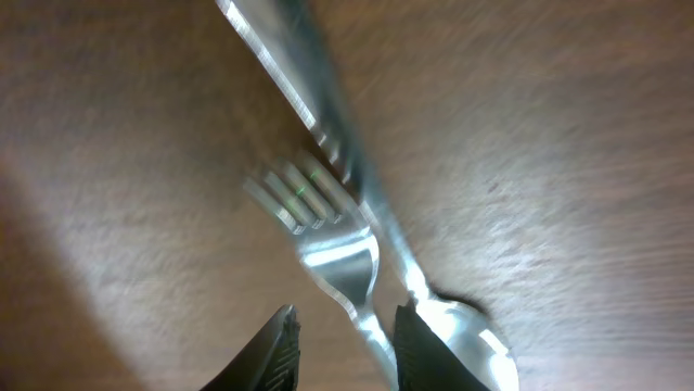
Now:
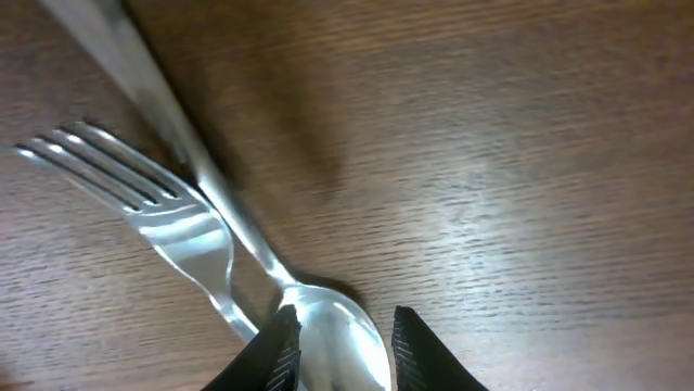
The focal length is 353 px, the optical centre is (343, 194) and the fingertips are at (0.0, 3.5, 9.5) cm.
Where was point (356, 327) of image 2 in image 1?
[486, 344]
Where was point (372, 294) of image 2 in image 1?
[501, 312]
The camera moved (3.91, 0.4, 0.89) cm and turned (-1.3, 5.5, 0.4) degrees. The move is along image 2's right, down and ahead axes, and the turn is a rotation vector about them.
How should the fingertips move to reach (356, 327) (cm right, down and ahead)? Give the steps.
In image 1: (486, 344)
Lens distortion: small
Without the rotation = (486, 344) rotated by (1.3, -5.5, -0.4) degrees = (448, 329)
Disparity in x = 448 - 356 = 92 px
Pixels from centre = 448 - 343 = 105 px
Depth = (focal length * move right - pixels from centre * move ahead) / disparity = (353 * 3.91 - 105 * 0.89) / 92 = (1380.23 - 93.45) / 92 = 1286.78 / 92 = 14.0 cm
Right of the camera = (x - centre x) * depth / focal length = (356 - 343) * 14.0 / 353 = 0.5 cm
Down from the camera = (y - centre y) * depth / focal length = (327 - 194) * 14.0 / 353 = 5.3 cm
Offset = (right, down, depth) - fingertips = (0.5, 5.3, 14.0) - (0.0, 3.5, 9.5) = (0.5, 1.8, 4.5) cm
Between the fingers? no
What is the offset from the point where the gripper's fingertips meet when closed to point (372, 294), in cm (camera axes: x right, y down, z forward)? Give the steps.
In image 1: (501, 312)
Lens distortion: small
Without the rotation = (501, 312) rotated by (1.3, -5.5, -0.4) degrees = (462, 298)
Disparity in x = 462 - 372 = 90 px
Pixels from centre = 462 - 343 = 119 px
Depth = (focal length * move right - pixels from centre * move ahead) / disparity = (353 * 3.91 - 119 * 0.89) / 90 = (1380.23 - 105.91) / 90 = 1274.32 / 90 = 14.2 cm
Right of the camera = (x - centre x) * depth / focal length = (372 - 343) * 14.2 / 353 = 1.2 cm
Down from the camera = (y - centre y) * depth / focal length = (294 - 194) * 14.2 / 353 = 4.0 cm
Offset = (right, down, depth) - fingertips = (1.2, 4.0, 14.2) - (0.0, 3.5, 9.5) = (1.2, 0.5, 4.7) cm
Between the fingers? no
